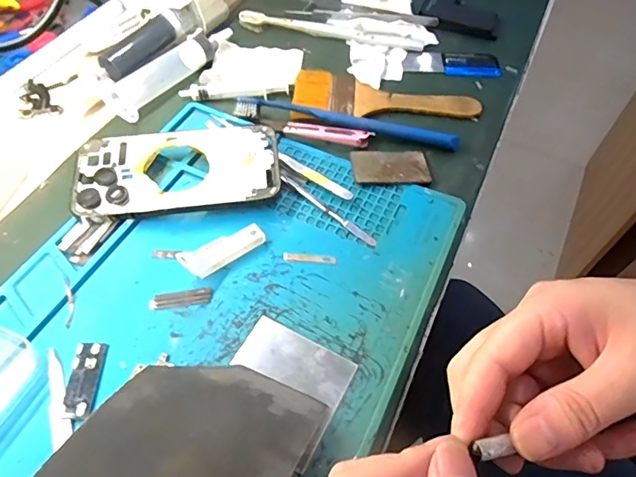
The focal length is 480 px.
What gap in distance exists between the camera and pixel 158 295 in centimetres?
30.8

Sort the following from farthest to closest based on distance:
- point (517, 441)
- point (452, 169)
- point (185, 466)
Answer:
point (452, 169) → point (185, 466) → point (517, 441)

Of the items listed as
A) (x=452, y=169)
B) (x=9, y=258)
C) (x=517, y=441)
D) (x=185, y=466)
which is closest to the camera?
(x=517, y=441)

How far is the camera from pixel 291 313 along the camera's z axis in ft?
0.992

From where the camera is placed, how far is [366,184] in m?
0.362

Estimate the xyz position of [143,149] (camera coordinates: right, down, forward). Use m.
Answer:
(-0.130, -0.066, 0.358)

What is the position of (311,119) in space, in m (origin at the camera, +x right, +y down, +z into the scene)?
(-0.005, -0.098, 0.396)

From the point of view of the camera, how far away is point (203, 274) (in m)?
0.317

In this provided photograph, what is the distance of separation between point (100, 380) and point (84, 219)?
11.8 centimetres

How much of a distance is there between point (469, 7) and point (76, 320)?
1.526ft

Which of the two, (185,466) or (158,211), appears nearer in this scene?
(185,466)

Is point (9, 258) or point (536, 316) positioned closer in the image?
point (536, 316)

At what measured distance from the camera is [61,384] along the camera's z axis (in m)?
0.273

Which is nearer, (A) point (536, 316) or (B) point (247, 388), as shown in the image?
(A) point (536, 316)

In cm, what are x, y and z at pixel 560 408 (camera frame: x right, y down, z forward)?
(9.9, 6.9, 19.1)

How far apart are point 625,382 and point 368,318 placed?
0.480ft

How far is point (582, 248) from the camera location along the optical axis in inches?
44.97

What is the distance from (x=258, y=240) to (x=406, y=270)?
10.3 cm

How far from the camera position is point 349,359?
0.934ft

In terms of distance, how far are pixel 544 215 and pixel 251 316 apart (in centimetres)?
140.8

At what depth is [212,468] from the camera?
218 mm

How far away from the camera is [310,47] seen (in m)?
0.468

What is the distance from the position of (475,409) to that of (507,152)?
1.411m
